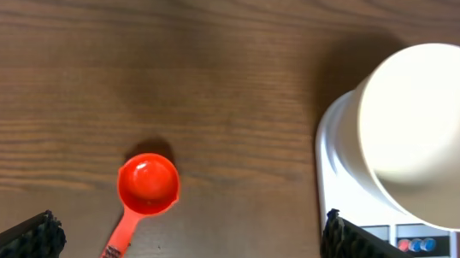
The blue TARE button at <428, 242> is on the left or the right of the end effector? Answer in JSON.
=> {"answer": "right"}
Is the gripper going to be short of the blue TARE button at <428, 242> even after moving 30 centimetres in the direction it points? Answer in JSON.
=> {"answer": false}
